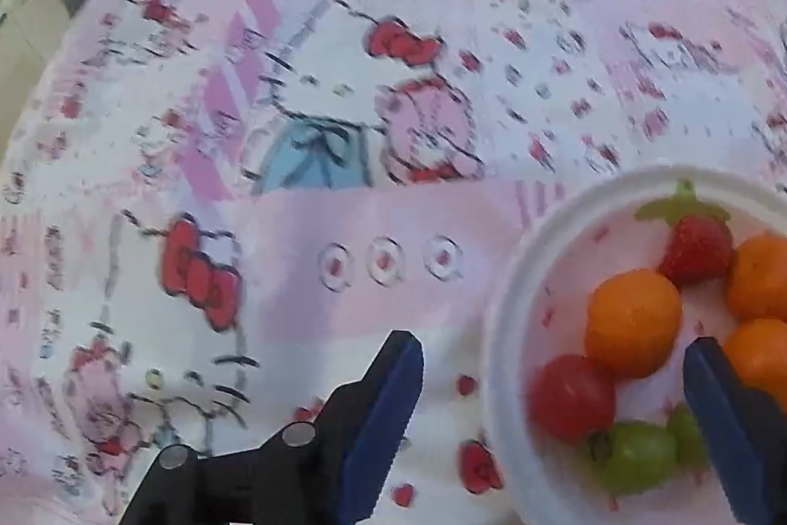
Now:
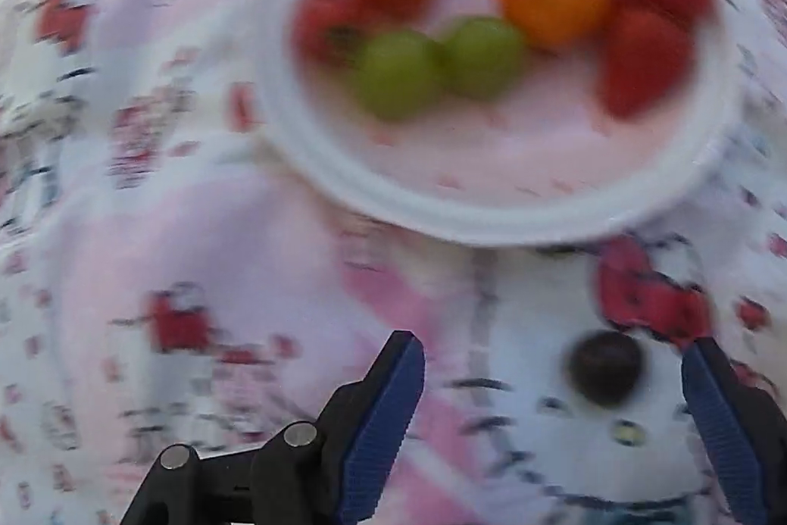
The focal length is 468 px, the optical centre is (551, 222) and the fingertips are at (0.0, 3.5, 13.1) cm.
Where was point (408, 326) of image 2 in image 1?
out of view
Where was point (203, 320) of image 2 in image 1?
out of view
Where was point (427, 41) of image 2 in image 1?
[670, 440]
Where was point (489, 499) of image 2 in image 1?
out of view
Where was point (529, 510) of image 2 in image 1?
out of view
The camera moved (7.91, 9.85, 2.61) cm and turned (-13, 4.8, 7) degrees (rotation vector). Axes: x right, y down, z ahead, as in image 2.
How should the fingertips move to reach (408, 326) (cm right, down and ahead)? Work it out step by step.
Match in image 1: out of view, so can't triangulate
Depth ≈ 13.9 cm
Right of the camera ≈ -4.5 cm
Down from the camera ≈ 3.3 cm
From the fingertips = (right, down, depth) − fingertips = (-4.5, 3.3, 13.9) − (0.0, 3.5, 13.1) = (-4.5, -0.2, 0.8) cm
Between the fingers? maybe
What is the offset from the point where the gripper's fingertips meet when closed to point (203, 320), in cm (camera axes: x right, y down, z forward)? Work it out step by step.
Match in image 1: out of view, so can't triangulate
Depth ≈ 11.3 cm
Right of the camera ≈ -10.8 cm
Down from the camera ≈ 3.0 cm
From the fingertips = (right, down, depth) − fingertips = (-10.8, 3.0, 11.3) − (0.0, 3.5, 13.1) = (-10.8, -0.5, -1.8) cm
Between the fingers? no
